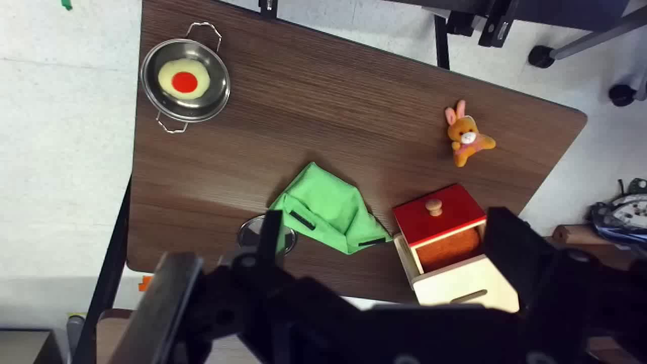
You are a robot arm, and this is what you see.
Let me know the depth of the lid seen at (250, 233). Measure in centimetres. Roughly is fine. Reply in plain English.

The camera sees the lid seen at (250, 233) at a depth of 60 centimeters.

Let me know the depth of the orange plush toy seen at (466, 136). Measure in centimetres. Roughly is fine. Reply in plain English.

The camera sees the orange plush toy seen at (466, 136) at a depth of 50 centimeters.

Let me know the depth of the spot at pixel (187, 138). Measure in centimetres. Roughly is fine. Reply in plain English.

The camera sees the spot at pixel (187, 138) at a depth of 50 centimeters.

Let me know the depth of the spot at pixel (241, 118). Measure in centimetres. Roughly is fine. Reply in plain English.

The camera sees the spot at pixel (241, 118) at a depth of 49 centimeters.

Let me know the depth of the spot at pixel (133, 120). Measure in centimetres. Roughly is fine. Reply in plain English.

The camera sees the spot at pixel (133, 120) at a depth of 117 centimeters.

Let me know the depth of the spot at pixel (292, 297). Measure in centimetres. Roughly is fine. Reply in plain English.

The camera sees the spot at pixel (292, 297) at a depth of 9 centimeters.

